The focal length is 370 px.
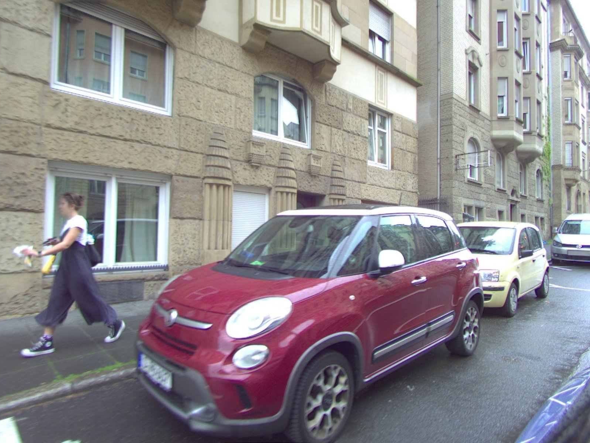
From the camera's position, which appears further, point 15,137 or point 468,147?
point 468,147

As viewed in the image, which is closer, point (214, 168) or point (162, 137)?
point (162, 137)

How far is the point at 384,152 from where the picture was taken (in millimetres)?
12446

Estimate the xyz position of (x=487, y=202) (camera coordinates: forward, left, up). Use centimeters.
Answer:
(1769, -887, 83)

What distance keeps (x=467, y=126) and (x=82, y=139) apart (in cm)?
1516

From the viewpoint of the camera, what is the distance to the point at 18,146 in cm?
489

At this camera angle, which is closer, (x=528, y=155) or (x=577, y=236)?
(x=577, y=236)

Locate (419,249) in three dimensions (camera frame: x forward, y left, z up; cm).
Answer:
(373, -122, -27)

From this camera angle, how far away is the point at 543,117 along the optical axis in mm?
21990

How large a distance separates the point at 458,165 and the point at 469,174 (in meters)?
1.59

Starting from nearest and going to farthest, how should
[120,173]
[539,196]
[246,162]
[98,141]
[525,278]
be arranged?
[98,141] → [120,173] → [525,278] → [246,162] → [539,196]

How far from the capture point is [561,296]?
790cm

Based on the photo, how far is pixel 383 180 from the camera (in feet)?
37.8

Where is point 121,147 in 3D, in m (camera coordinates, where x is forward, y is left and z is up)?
(5.89, 2.90, 1.19)

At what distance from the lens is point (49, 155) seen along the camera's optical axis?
17.0ft

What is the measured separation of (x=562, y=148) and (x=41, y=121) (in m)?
34.1

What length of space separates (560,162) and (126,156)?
32.7 metres

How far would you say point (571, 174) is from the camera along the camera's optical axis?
97.7 feet

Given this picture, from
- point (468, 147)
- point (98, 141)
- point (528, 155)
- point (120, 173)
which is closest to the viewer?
point (98, 141)

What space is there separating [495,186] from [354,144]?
11265mm

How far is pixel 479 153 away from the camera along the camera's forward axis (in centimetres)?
1754

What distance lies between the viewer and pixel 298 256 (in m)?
4.53

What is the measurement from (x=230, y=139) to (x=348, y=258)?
147 inches
